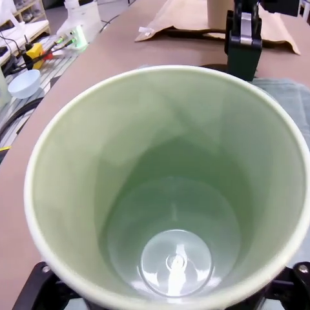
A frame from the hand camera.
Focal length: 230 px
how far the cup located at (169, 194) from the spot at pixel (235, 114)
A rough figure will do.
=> 7 centimeters
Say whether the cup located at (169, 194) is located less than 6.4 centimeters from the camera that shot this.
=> no
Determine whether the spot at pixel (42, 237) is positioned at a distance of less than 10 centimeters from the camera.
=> yes
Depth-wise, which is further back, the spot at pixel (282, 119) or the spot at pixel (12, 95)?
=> the spot at pixel (12, 95)
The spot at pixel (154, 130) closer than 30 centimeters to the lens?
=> yes
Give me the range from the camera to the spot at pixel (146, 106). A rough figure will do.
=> 12 centimeters
